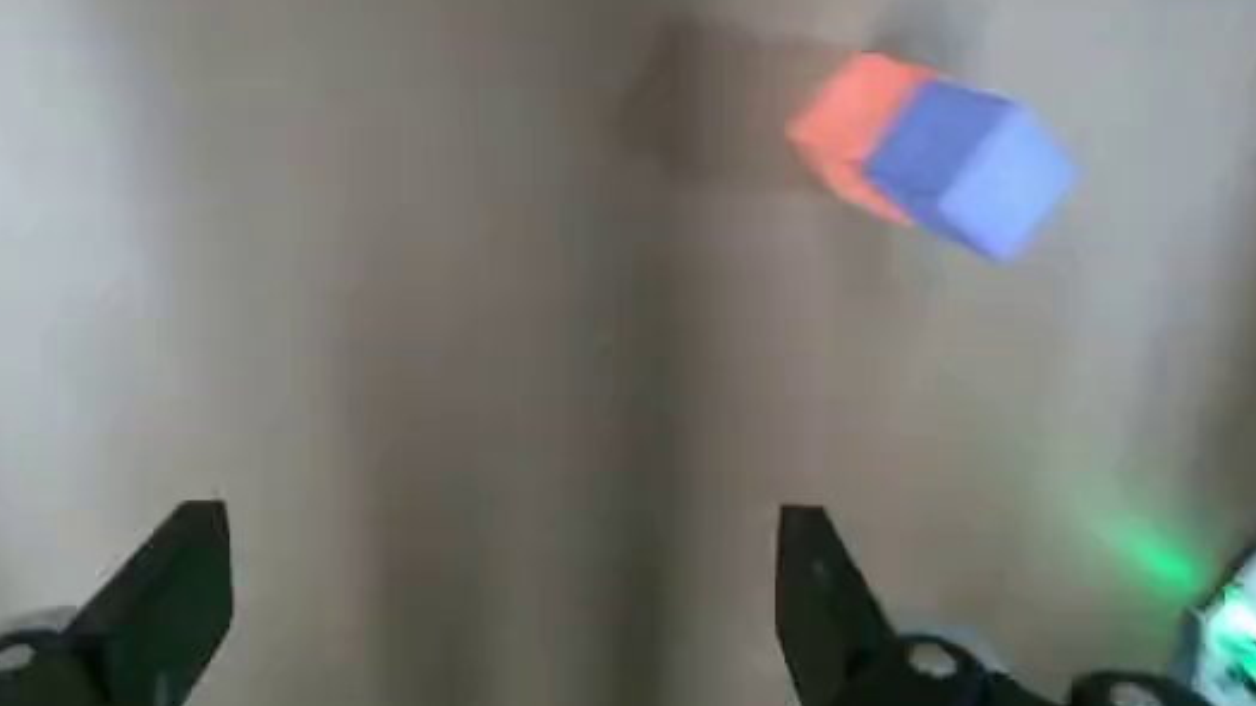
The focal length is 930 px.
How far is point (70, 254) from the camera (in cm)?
39.7
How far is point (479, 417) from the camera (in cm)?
50.7
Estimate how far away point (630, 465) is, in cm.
56.1
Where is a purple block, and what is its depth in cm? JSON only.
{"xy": [967, 161], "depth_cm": 42.1}
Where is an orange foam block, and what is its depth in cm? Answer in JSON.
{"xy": [838, 130], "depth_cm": 49.9}
